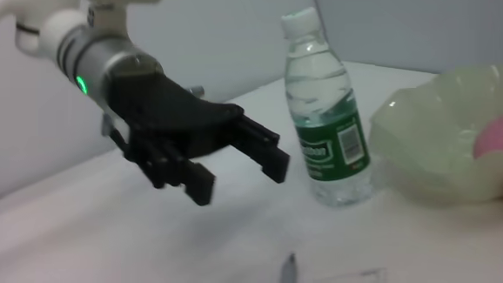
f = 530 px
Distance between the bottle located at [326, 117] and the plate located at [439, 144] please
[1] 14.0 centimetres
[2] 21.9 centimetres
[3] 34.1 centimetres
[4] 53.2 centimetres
1
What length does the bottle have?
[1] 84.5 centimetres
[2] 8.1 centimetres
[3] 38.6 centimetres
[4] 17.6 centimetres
4
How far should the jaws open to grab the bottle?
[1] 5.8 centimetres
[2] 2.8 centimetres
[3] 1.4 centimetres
1
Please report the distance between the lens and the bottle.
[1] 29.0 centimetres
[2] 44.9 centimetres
2
